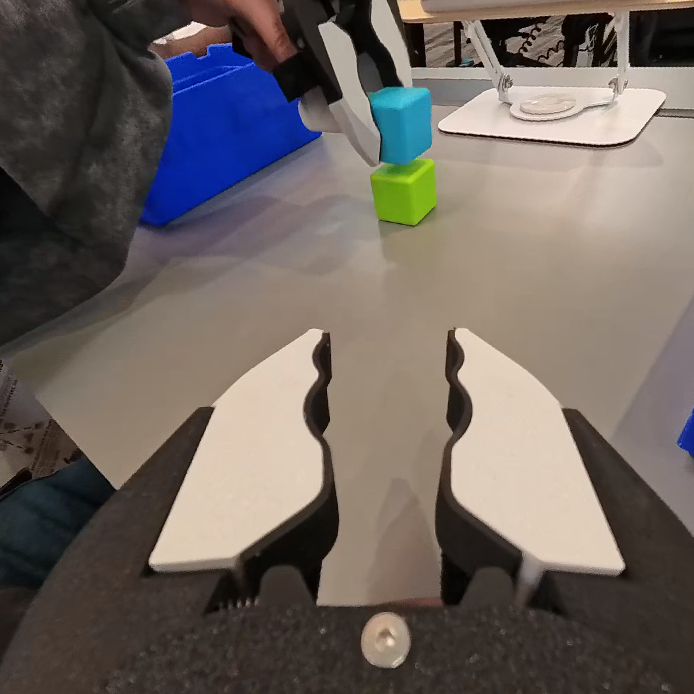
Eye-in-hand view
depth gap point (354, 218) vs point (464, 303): 11.9 centimeters
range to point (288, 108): 51.3 centimeters
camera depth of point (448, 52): 351.3 centimeters
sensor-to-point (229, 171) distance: 48.9 centimeters
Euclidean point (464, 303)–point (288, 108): 38.9 centimeters
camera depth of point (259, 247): 38.2 centimeters
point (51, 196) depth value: 28.7 centimeters
